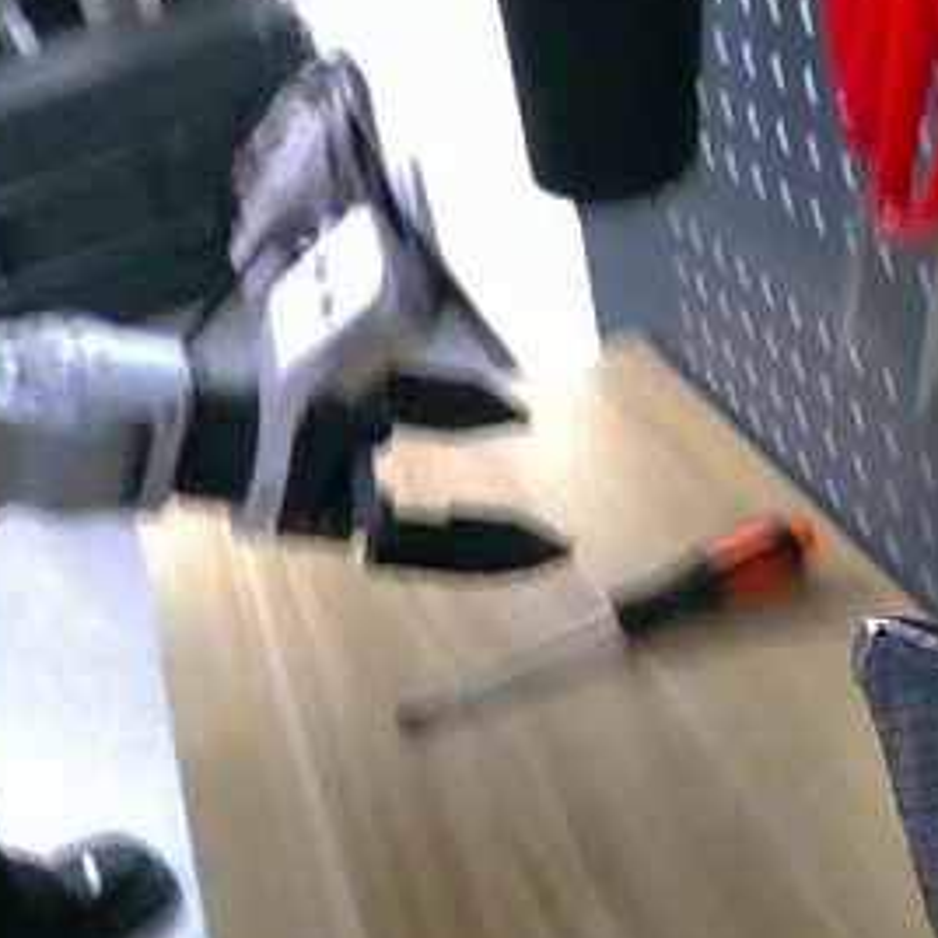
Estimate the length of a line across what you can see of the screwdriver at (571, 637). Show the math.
Actual span: about 17.6 cm
Endpoints: (405, 704), (815, 540)
Apparent span = sqrt((815 - 405)^2 + (704 - 540)^2) = 442 px
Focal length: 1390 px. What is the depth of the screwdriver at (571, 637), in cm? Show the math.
Distance = focal length * actual span / apparent span = 1390 * 17.6 / 442 = 55.3 cm
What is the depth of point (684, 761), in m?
0.49
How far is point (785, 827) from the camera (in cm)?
45.2
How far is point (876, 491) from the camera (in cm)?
55.1
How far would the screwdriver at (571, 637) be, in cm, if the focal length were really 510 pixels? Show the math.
Distance = focal length * actual span / apparent span = 510 * 17.6 / 442 = 20.3 cm
